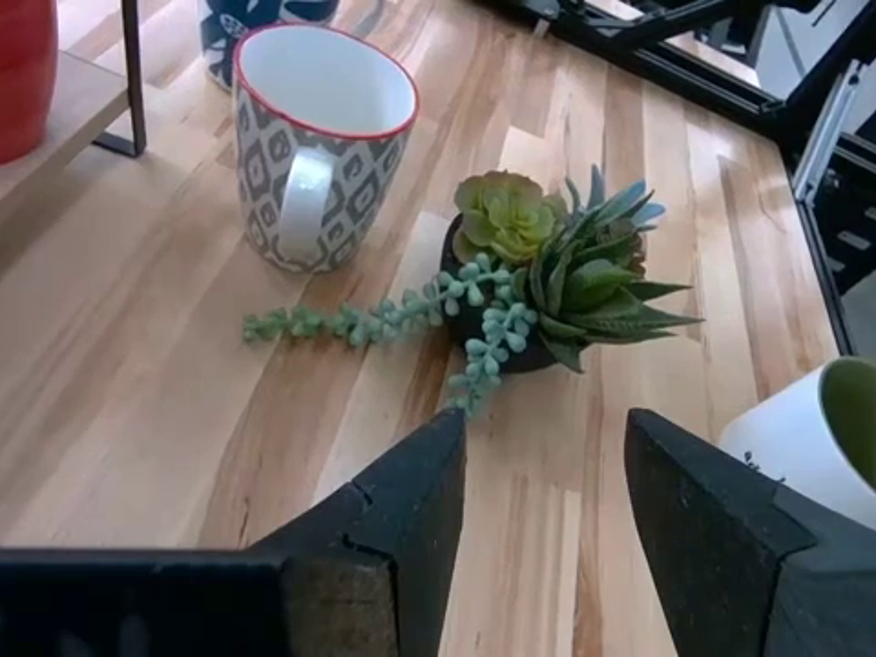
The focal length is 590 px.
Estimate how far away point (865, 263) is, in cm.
78.4
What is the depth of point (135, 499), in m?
0.237
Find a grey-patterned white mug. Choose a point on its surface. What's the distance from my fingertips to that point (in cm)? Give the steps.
Where the fingertips would meet: at (555, 437), depth ~ 11.0 cm
Grey-patterned white mug: at (318, 135), depth ~ 24.7 cm
Ahead = object depth - fingertip depth = 24.7 - 11.0 = 13.7 cm
Right of the fingertips ~ -8.7 cm
Down from the fingertips ~ -10.2 cm
Total distance = sqrt(ahead**2 + right**2 + down**2) = sqrt(13.7**2 + (-8.7)**2 + (-10.2)**2) = 19.2 cm
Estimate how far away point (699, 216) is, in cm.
53.0
